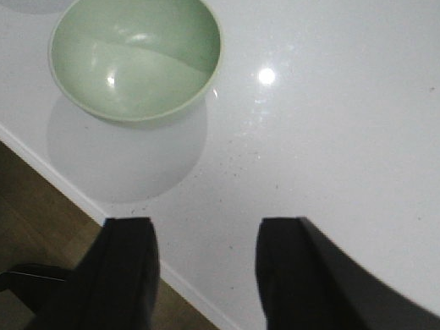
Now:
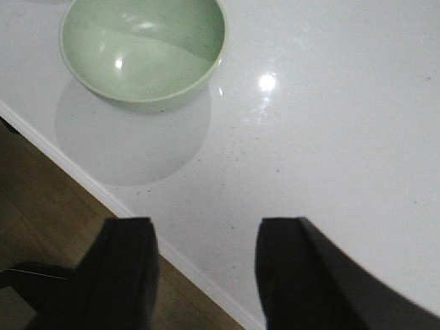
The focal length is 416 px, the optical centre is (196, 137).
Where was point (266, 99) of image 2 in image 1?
[264, 109]
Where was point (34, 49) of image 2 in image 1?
[24, 61]
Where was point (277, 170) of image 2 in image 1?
[275, 185]
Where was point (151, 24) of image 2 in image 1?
[145, 36]
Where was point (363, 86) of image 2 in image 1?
[362, 96]
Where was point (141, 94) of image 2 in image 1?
[135, 107]
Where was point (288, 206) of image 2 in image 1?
hidden
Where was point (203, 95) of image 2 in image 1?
[199, 107]
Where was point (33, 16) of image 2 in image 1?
[23, 26]
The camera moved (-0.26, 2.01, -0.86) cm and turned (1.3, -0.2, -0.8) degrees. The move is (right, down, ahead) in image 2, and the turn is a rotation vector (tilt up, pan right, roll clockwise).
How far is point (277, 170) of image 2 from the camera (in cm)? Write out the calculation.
Same point in image 1: (275, 185)
Lens distortion: small
Without the rotation = (275, 185) rotated by (-1.3, 0.2, 0.8) degrees = (276, 196)
Disparity in y = 196 - 170 = 26 px
Pixels from centre = 196 - 137 = 59 px
Depth = (focal length · move down - pixels from centre · move ahead) / disparity = (416 · 2.01 - 59 · (-0.86)) / 26 = (836.16 - (-50.74)) / 26 = 886.9 / 26 = 34.1 cm
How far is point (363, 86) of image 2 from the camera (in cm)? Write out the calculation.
Same point in image 1: (362, 96)
Lens distortion: small
Without the rotation = (362, 96) rotated by (-1.3, 0.2, 0.8) degrees = (364, 108)
Disparity in y = 108 - 86 = 22 px
Pixels from centre = 108 - 137 = -29 px
Depth = (focal length · move down - pixels from centre · move ahead) / disparity = (416 · 2.01 - (-29) · (-0.86)) / 22 = (836.16 - 24.94) / 22 = 811.22 / 22 = 36.9 cm
